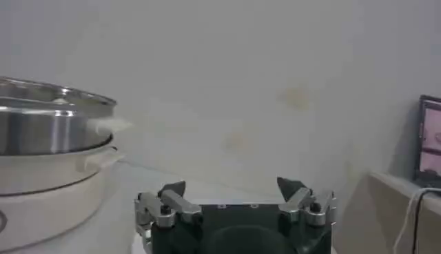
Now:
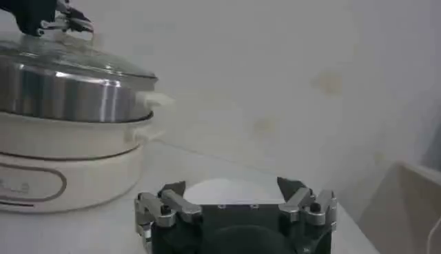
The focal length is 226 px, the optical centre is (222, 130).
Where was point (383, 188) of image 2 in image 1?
[355, 198]
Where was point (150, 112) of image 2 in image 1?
[109, 136]
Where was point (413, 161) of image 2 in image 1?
[381, 171]
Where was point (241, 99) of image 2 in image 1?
[210, 117]
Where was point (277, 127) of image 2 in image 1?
[247, 144]
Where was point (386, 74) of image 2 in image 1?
[348, 88]
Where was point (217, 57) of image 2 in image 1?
[184, 78]
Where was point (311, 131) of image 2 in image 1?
[281, 146]
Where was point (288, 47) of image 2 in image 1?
[253, 66]
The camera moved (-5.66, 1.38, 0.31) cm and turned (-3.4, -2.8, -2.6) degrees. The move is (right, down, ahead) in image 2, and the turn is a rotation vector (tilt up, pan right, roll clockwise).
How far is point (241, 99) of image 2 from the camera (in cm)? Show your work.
In image 1: (210, 117)
Lens distortion: small
Corrected for the turn = (210, 117) rotated by (3.4, 2.8, 2.6) degrees = (222, 103)
Shift in x = 222 - 241 = -19 px
Pixels from centre = 222 - 222 = 0 px
Depth = (focal length * move right - pixels from centre * move ahead) / shift = (226 * (-5.66) - 0 * 0.31) / (-19) = (-1279.16 - 0) / (-19) = -1279.16 / (-19) = 67.3 cm
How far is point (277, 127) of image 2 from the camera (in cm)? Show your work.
In image 1: (247, 144)
Lens distortion: small
Corrected for the turn = (247, 144) rotated by (3.4, 2.8, 2.6) degrees = (258, 132)
Shift in x = 258 - 277 = -19 px
Pixels from centre = 258 - 222 = 36 px
Depth = (focal length * move right - pixels from centre * move ahead) / shift = (226 * (-5.66) - 36 * 0.31) / (-19) = (-1279.16 - 11.16) / (-19) = -1290.32 / (-19) = 67.9 cm
